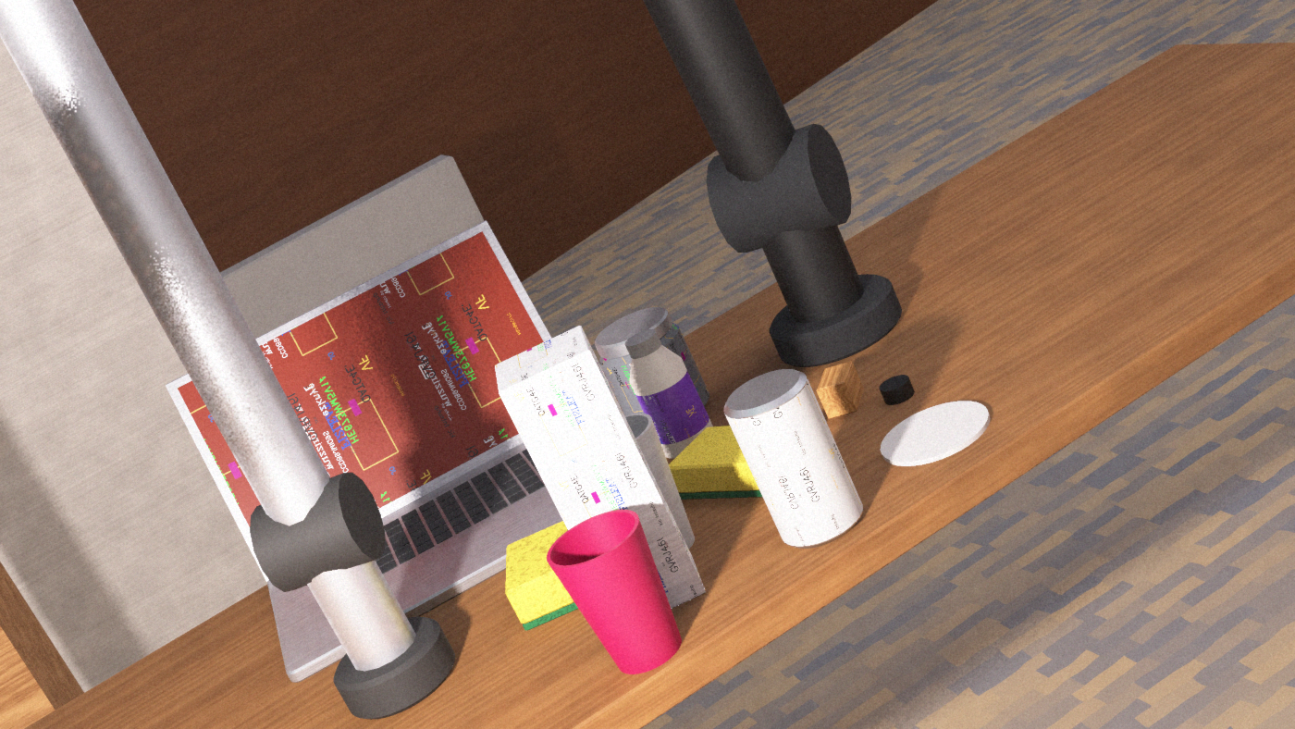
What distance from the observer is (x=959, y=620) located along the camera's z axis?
2.261 m

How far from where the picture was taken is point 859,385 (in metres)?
1.485

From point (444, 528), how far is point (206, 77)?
285.6cm

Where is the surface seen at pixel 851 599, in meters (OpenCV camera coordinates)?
(0.290, 0.333, 2.429)

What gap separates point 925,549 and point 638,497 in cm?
129.3

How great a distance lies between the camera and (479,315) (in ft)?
5.654

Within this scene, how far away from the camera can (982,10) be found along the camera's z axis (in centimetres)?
529.0

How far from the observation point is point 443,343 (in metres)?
1.715

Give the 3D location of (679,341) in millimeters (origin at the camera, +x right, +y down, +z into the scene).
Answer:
(30, -21, 1586)

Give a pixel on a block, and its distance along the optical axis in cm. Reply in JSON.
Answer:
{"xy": [840, 389], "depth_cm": 145.3}

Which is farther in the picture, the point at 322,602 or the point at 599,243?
the point at 599,243

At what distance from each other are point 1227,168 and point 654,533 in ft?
2.312

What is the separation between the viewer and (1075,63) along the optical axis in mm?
4352

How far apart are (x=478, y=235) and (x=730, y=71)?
0.370m

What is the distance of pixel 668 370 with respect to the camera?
59.28 inches

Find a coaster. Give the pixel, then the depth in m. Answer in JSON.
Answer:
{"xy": [935, 433], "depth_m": 1.348}

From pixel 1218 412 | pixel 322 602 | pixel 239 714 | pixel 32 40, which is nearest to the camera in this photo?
pixel 32 40

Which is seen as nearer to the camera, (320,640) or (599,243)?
(320,640)

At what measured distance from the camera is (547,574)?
1.335m
